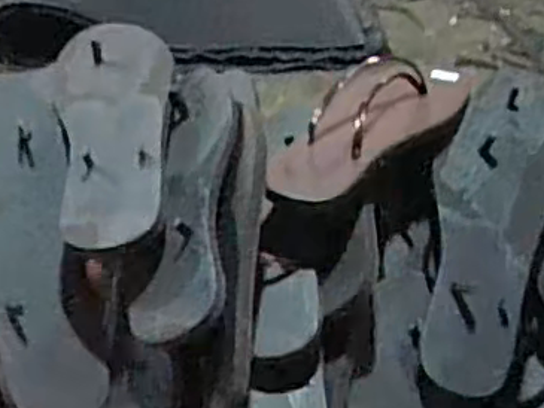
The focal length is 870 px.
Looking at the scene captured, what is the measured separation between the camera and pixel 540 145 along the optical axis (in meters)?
0.781

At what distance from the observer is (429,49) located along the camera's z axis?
4.244 feet

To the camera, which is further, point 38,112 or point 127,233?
point 38,112

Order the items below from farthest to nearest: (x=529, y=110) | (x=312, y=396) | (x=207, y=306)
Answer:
(x=529, y=110), (x=312, y=396), (x=207, y=306)

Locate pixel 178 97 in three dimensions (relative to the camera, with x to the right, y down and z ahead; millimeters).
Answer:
(-74, -84, 692)

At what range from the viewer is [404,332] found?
27.23 inches

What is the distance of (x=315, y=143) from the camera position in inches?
27.57

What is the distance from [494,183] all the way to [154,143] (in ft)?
0.961

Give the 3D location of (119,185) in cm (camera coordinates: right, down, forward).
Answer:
(-10.6, -1.3, 61.4)

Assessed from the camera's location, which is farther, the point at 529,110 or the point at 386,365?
the point at 529,110

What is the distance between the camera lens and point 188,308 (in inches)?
23.09

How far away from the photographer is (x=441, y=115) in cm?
74.7

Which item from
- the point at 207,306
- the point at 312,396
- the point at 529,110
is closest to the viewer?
the point at 207,306

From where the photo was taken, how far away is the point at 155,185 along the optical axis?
612mm

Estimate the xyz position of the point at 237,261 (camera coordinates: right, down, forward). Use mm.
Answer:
(-24, 40, 610)

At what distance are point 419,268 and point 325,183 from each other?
0.369 feet

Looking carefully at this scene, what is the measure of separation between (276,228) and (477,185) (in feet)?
0.594

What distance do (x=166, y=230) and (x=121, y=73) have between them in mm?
151

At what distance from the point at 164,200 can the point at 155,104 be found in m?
0.080

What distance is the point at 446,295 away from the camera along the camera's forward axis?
69.5 centimetres

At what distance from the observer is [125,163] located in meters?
0.627

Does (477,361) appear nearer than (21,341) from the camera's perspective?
No

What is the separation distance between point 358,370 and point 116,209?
0.227 metres
